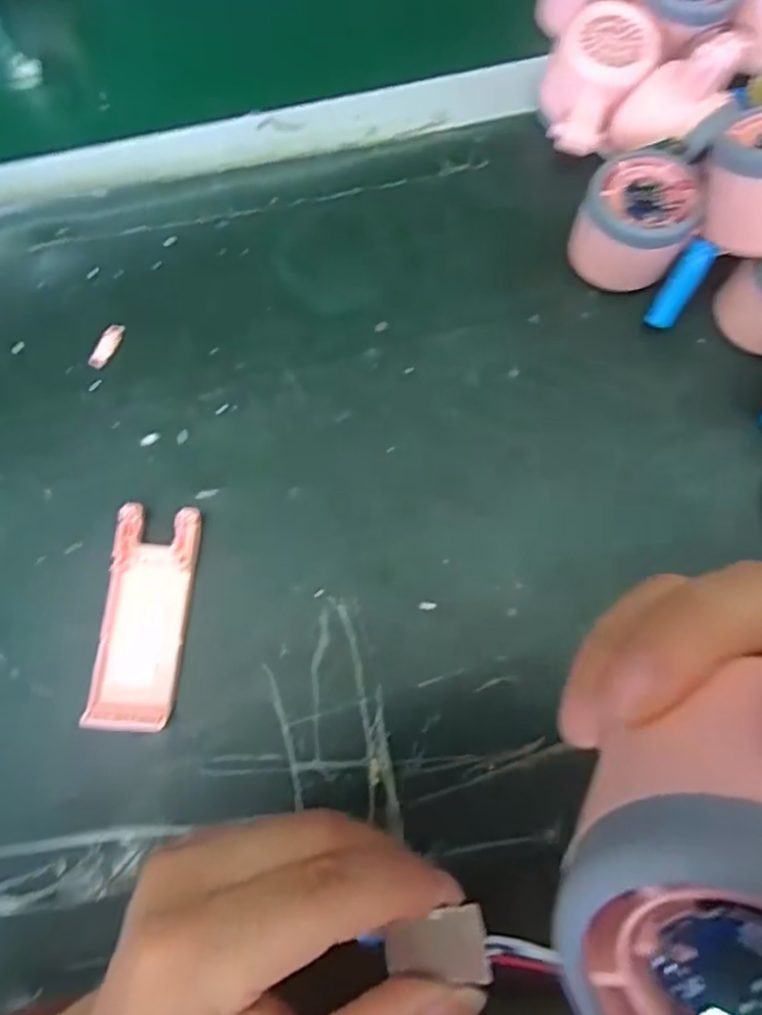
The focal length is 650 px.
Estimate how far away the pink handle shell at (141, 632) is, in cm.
32.3
